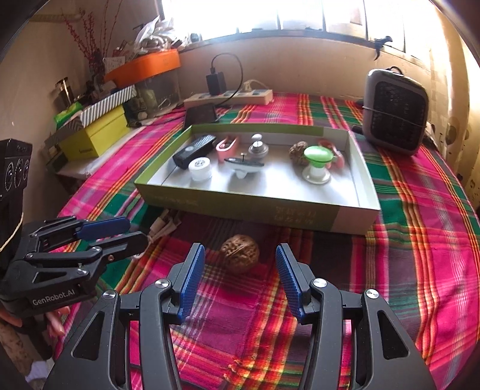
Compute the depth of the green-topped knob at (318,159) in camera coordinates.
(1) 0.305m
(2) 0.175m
(2) 0.175m
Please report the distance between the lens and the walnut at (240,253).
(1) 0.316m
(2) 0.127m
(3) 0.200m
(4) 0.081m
(2) 0.127m
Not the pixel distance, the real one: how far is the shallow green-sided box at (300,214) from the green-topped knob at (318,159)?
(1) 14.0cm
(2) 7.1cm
(2) 7.1cm
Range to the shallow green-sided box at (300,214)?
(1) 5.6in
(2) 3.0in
(1) 5.6in
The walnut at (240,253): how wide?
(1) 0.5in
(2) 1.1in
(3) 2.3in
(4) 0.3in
(2) 1.1in
